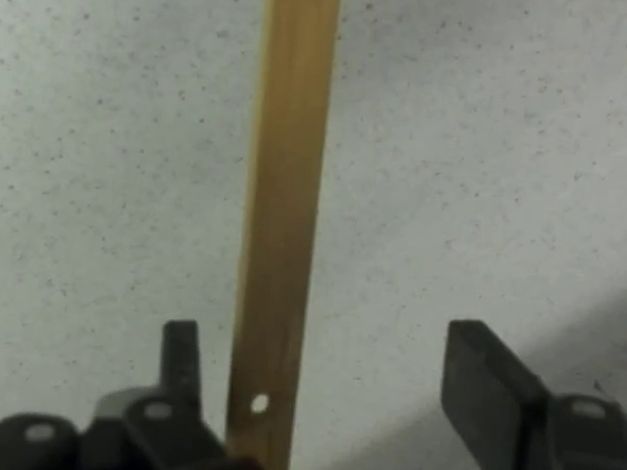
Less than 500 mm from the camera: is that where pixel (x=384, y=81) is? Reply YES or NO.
YES

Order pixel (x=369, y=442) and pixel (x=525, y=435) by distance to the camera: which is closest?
Pixel (x=525, y=435)

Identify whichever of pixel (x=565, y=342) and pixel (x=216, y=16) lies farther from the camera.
Pixel (x=565, y=342)

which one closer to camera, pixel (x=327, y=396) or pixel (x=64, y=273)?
Pixel (x=64, y=273)

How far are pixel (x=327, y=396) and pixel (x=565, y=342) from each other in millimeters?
148 mm

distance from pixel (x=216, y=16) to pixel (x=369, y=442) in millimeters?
309 mm

